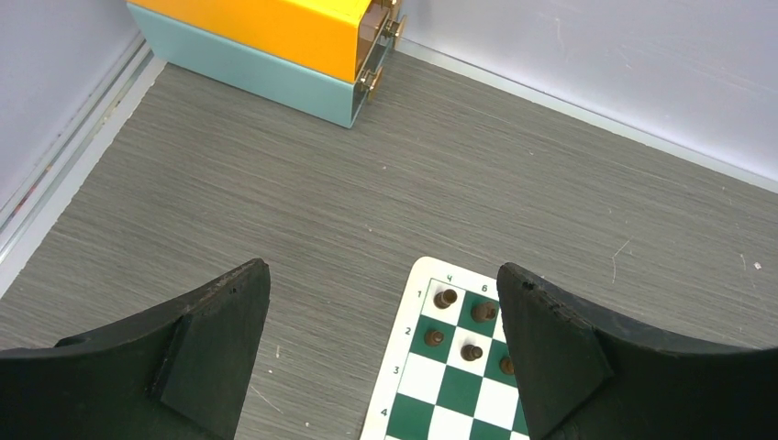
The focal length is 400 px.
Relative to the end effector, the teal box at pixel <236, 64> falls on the left.
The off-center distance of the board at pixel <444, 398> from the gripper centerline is 5 cm right.
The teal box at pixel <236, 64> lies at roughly 39 cm from the camera.
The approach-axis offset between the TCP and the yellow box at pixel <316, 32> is 24 cm.
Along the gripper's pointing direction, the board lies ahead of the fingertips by 3 cm.
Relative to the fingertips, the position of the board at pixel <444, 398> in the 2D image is lower.
